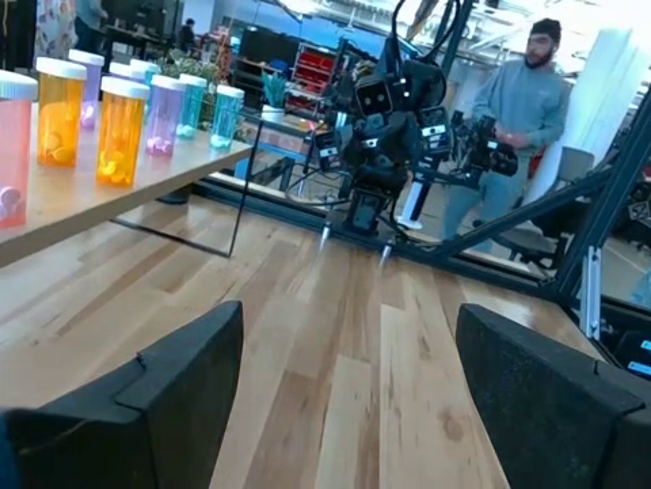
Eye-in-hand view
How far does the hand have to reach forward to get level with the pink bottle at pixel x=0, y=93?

~8.0 centimeters.

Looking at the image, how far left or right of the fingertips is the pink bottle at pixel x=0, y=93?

13.3 centimeters left.

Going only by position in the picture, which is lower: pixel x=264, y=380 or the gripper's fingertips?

Pixel x=264, y=380.

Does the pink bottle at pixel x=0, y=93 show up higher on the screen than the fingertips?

Yes.

